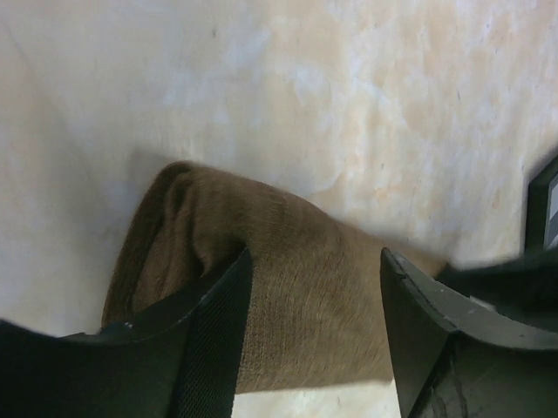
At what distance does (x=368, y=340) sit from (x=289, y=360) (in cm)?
5.9

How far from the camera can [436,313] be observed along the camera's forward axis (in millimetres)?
81

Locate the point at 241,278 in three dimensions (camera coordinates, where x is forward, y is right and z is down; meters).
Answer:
(0.128, -0.012, 0.023)

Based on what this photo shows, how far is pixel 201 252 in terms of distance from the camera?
0.438 ft

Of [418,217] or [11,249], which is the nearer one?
[11,249]

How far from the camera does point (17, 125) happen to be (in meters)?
0.109

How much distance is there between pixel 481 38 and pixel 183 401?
281 mm

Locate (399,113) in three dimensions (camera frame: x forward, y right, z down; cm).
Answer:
(20.9, 6.9, -5.4)

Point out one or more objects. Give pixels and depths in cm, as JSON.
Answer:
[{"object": "flat cloth", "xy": [315, 297], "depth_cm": 17.8}]

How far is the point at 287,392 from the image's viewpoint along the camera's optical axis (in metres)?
0.200

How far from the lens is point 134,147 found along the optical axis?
0.128 metres

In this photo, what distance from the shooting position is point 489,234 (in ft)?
1.069

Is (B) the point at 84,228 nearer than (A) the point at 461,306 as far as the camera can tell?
No

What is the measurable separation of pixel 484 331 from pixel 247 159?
0.362ft

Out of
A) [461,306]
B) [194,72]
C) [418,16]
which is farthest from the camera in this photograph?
[418,16]

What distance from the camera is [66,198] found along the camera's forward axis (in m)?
0.119

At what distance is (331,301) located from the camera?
185 mm

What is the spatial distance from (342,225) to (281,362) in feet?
0.241
